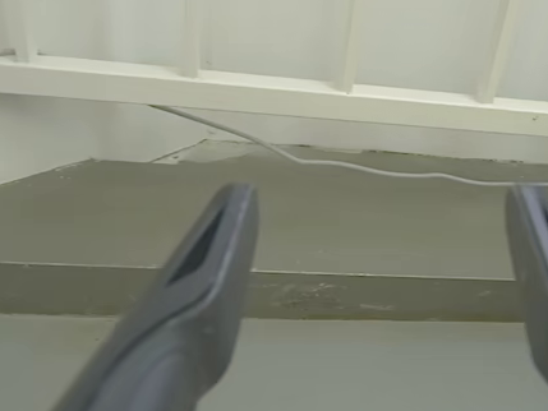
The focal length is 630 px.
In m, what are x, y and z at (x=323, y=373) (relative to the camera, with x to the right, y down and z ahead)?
(0.059, 0.194, 0.734)

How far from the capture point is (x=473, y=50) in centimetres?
99.8

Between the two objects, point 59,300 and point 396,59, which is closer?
point 59,300

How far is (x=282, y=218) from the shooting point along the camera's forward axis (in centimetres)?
86.2

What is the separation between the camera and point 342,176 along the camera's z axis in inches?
37.95

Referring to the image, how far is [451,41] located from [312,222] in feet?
1.323

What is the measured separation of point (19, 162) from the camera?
0.890m

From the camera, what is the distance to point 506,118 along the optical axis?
794 millimetres

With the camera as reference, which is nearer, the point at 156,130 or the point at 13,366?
the point at 13,366

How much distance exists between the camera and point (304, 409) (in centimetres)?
69.1

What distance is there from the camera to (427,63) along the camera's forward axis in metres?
1.012

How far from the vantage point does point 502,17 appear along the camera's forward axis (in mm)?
737

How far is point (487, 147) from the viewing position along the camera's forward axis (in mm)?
1053

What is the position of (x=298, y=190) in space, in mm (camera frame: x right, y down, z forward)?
(37, -23, 922)

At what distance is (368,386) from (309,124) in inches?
18.19

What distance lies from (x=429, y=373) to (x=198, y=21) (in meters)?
0.501

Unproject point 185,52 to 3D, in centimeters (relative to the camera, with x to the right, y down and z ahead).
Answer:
(-10.4, -18.3, 75.3)

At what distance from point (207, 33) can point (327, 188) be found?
310 millimetres

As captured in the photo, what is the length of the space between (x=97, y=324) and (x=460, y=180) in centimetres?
56.0

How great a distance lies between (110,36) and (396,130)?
472mm
